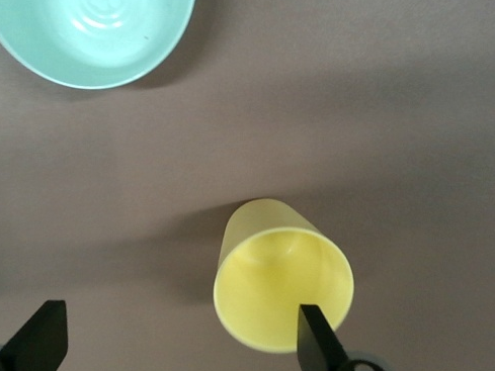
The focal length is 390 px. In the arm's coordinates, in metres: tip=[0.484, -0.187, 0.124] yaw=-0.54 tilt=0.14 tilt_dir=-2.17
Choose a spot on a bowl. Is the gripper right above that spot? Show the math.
Bowl: at (82, 0)
Where the gripper would land: (194, 222)
Gap right in the image ≈ -0.067 m
Gap up in the image ≈ 0.155 m
Image right, in the arm's axes = (cos(yaw), sin(yaw)) = (cos(-0.54), sin(-0.54)) = (0.858, -0.514)
Image up, in the arm's axes = (-sin(yaw), cos(yaw)) = (0.514, 0.858)
Move = gap right · image right + gap up · image up = -0.067 · (0.858, -0.514) + 0.155 · (0.514, 0.858) = (0.022, 0.167) m
New position = tip + move = (0.484, -0.187) + (0.022, 0.167) = (0.506, -0.020) m
Length of the move = √(0.022² + 0.167²) = 0.168 m
Lined up (within 0.02 m)? 0.168 ≥ 0.02, so no
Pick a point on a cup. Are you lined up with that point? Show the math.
Cup: at (282, 287)
Where the gripper would land: (194, 222)
Gap right in the image ≈ 0.060 m
Gap up in the image ≈ -0.036 m
Image right, in the arm's axes = (cos(yaw), sin(yaw)) = (cos(-0.54), sin(-0.54)) = (0.858, -0.514)
Image up, in the arm's axes = (-sin(yaw), cos(yaw)) = (0.514, 0.858)
Move = gap right · image right + gap up · image up = 0.060 · (0.858, -0.514) + (-0.036) · (0.514, 0.858) = (0.033, -0.062) m
New position = tip + move = (0.484, -0.187) + (0.033, -0.062) = (0.517, -0.249) m
Length of the move = √(0.033² + (-0.062)²) = 0.070 m
Lined up (within 0.02 m)? 0.070 ≥ 0.02, so no
